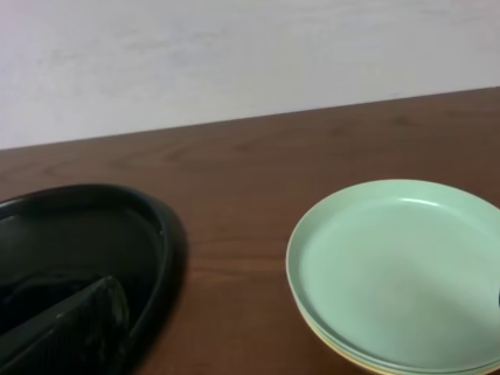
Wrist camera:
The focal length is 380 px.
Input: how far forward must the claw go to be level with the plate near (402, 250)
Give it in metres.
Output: Around 0.186 m
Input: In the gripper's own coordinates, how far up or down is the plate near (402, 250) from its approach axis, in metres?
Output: 0.126 m down
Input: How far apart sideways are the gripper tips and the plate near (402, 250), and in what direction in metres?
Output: 0.083 m right
